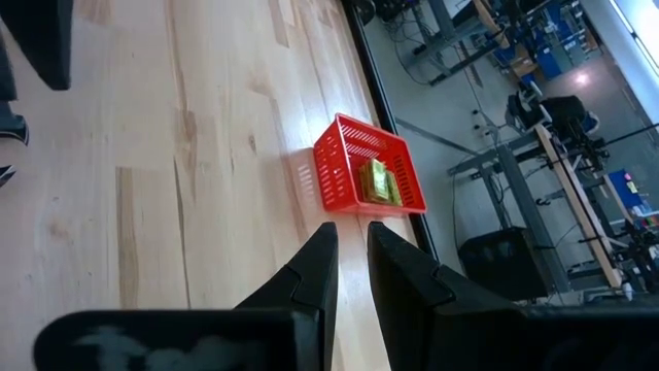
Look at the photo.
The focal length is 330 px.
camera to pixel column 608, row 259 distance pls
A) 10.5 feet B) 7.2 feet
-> B) 7.2 feet
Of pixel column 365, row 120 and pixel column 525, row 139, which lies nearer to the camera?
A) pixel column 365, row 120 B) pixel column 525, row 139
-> A) pixel column 365, row 120
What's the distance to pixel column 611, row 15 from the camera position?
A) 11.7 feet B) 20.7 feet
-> A) 11.7 feet
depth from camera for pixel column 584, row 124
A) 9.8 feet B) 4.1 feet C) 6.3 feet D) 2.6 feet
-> A) 9.8 feet
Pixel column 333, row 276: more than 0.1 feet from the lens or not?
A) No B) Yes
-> B) Yes
